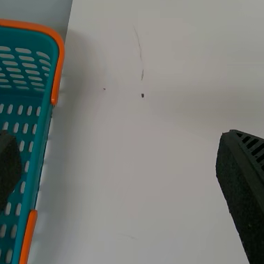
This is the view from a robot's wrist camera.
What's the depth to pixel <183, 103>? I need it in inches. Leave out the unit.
16.0
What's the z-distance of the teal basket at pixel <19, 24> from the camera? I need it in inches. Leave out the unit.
14.7
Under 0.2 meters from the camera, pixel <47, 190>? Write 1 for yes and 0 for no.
0
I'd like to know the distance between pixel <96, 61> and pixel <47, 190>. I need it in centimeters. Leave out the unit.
20.3
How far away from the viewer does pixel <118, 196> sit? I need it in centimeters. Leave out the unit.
36.1
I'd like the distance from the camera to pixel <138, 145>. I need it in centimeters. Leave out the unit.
38.3
